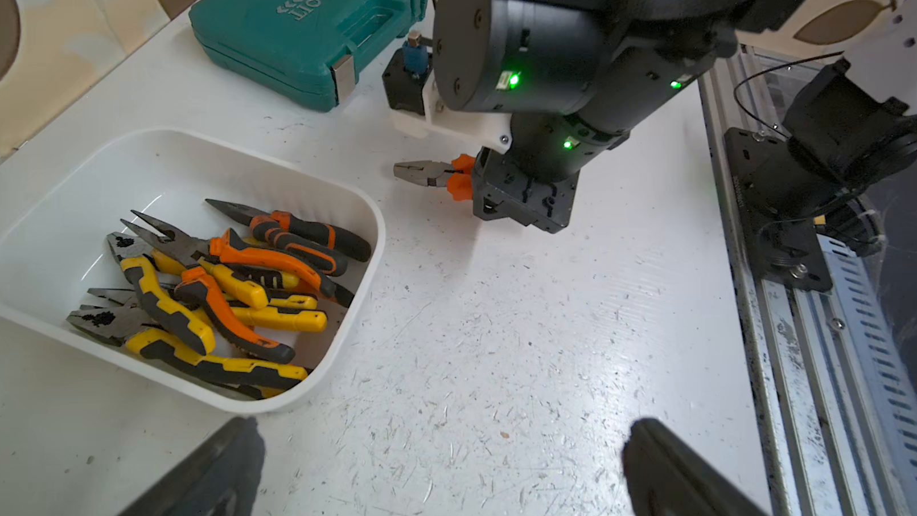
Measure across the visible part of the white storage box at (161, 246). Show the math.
Real size: about 24.4 cm
Edge pixels: (44, 197), (353, 326)
Size in pixels = sqrt((353 - 44)^2 + (326 - 197)^2) = 335 px
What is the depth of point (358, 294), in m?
0.27
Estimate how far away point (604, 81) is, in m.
0.17
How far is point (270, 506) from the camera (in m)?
0.24
